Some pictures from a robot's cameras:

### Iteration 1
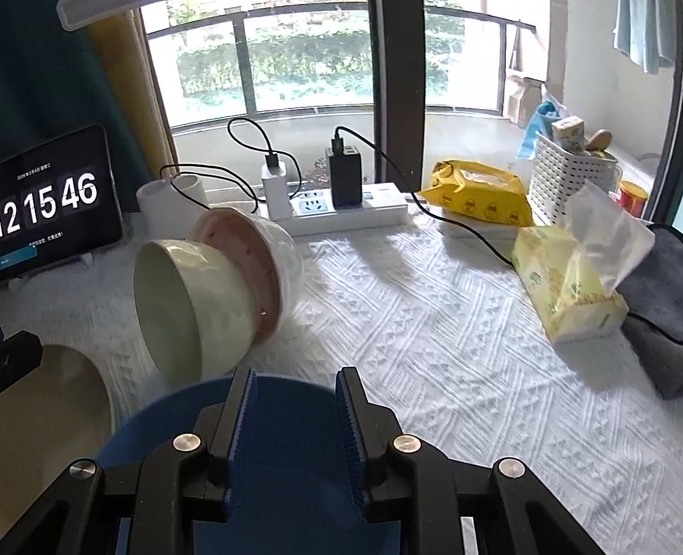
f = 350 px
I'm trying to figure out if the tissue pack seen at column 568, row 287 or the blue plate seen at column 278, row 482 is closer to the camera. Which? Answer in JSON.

{"value": "blue plate"}

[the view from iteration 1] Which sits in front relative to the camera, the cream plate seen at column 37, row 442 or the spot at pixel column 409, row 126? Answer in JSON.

{"value": "cream plate seen at column 37, row 442"}


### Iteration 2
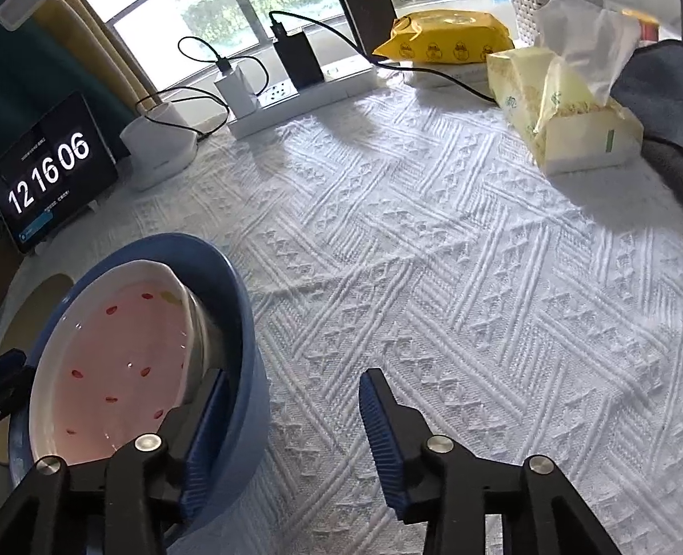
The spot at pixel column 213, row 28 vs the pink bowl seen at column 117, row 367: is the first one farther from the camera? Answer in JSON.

{"value": true}

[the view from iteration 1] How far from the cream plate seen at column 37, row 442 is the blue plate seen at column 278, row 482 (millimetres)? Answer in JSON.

{"value_mm": 215}

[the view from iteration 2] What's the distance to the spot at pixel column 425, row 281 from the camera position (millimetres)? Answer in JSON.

{"value_mm": 199}

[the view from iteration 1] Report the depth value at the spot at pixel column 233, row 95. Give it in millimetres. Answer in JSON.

{"value_mm": 1673}

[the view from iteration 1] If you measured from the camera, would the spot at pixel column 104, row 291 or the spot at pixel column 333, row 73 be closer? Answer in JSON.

{"value": "spot at pixel column 104, row 291"}

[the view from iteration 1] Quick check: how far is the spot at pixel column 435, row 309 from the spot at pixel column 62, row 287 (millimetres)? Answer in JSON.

{"value_mm": 441}

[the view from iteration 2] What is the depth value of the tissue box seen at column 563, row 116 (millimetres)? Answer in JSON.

{"value_mm": 175}

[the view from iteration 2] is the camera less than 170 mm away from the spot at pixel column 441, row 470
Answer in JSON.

{"value": true}

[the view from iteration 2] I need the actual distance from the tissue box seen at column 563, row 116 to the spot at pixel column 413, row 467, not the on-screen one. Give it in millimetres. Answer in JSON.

{"value_mm": 218}

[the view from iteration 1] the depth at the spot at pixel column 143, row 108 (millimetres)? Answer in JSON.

{"value_mm": 362}

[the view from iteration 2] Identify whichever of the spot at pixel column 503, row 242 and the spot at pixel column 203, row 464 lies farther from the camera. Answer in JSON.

{"value": "spot at pixel column 503, row 242"}

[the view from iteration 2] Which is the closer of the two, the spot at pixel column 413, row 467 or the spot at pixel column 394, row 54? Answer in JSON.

{"value": "spot at pixel column 413, row 467"}

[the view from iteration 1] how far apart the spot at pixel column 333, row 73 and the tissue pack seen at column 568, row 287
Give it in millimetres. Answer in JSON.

{"value_mm": 1814}

